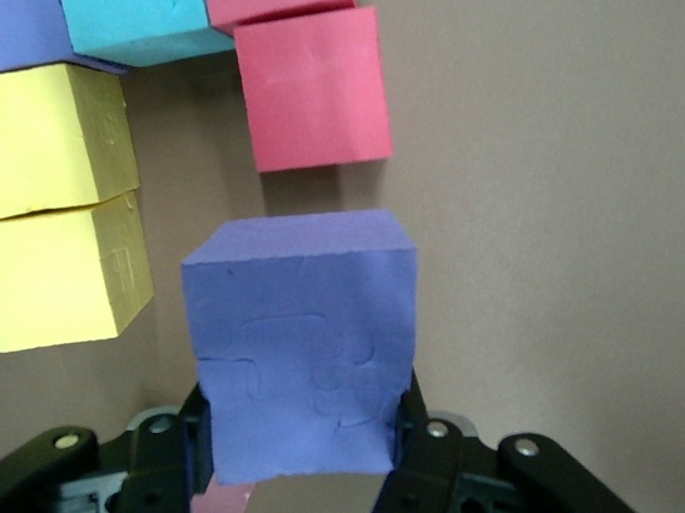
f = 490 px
Query: Quick check: is the red block located at (313, 88) too wide for fingers that open to 4 cm?
Result: yes
Query: relative to the purple block located at (301, 352), is the red block located at (313, 88) down or up in the photo
Result: up
Query: When the purple block located at (301, 352) is the comparison point, does the red block located at (313, 88) sit closer to the camera or farther from it?
Result: farther
